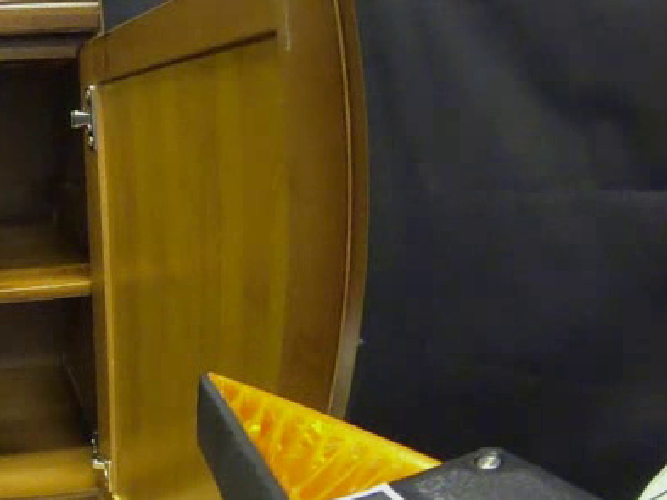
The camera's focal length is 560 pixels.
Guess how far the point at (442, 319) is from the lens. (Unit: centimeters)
116.8 centimeters.

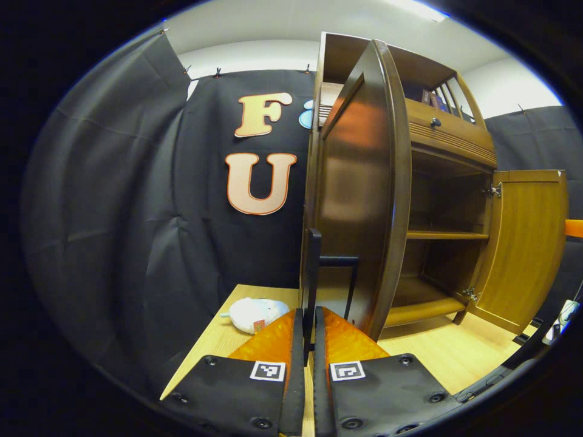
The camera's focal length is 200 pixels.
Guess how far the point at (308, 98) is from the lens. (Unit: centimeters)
84.0 centimeters.

